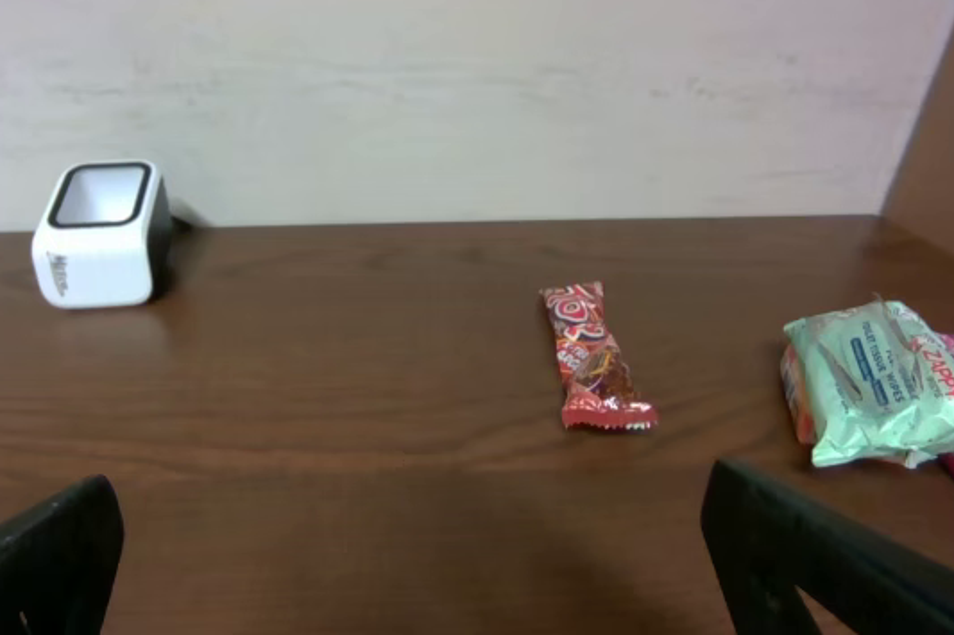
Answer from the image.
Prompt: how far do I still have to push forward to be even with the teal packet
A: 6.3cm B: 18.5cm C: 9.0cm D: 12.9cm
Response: B: 18.5cm

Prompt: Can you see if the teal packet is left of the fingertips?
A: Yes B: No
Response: B: No

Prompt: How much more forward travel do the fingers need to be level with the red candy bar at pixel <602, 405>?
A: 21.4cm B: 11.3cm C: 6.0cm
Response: A: 21.4cm

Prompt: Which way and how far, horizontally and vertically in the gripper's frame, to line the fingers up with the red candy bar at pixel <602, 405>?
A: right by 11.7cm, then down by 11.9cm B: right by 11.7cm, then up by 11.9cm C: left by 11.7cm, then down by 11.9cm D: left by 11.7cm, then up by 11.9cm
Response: A: right by 11.7cm, then down by 11.9cm

